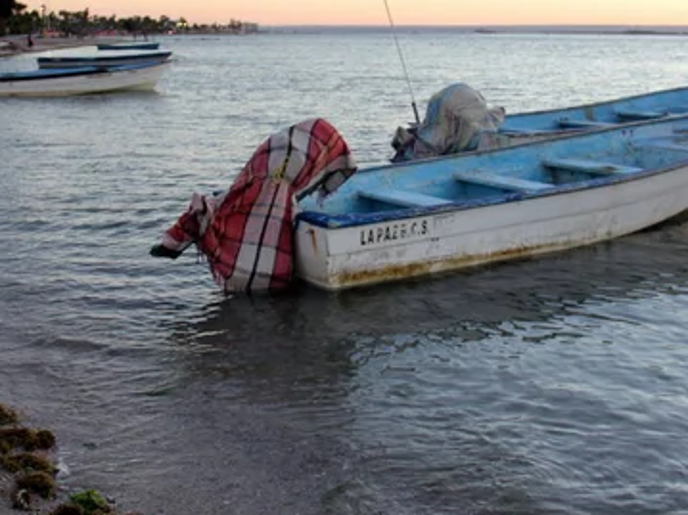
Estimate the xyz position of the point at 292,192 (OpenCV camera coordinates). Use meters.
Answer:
(-0.49, -0.62, 8.97)

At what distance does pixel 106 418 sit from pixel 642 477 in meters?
3.50

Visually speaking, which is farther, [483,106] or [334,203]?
[483,106]

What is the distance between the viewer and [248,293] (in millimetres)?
9395

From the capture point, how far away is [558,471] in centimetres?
589

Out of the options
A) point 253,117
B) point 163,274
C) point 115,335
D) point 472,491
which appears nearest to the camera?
point 472,491

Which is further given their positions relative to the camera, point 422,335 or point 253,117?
point 253,117

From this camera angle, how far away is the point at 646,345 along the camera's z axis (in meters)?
8.38

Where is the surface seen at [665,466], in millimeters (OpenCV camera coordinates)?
(2030, 1317, 6035)

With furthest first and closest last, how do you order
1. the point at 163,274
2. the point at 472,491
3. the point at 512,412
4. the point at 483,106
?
the point at 483,106 > the point at 163,274 > the point at 512,412 > the point at 472,491

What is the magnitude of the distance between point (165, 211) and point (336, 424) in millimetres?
8144

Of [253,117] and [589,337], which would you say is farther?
[253,117]

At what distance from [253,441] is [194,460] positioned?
484 mm

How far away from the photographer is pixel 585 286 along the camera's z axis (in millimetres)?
10104

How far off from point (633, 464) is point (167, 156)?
51.3 ft

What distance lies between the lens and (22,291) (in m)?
9.45

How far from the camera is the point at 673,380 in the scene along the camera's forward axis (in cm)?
756

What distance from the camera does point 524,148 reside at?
40.6 ft

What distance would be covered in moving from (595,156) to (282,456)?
8.51 meters

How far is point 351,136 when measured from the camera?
24364 millimetres

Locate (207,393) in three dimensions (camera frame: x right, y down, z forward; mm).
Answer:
(-1008, 1007, 7017)

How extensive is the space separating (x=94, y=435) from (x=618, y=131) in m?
9.59

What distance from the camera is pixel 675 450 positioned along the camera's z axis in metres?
6.26
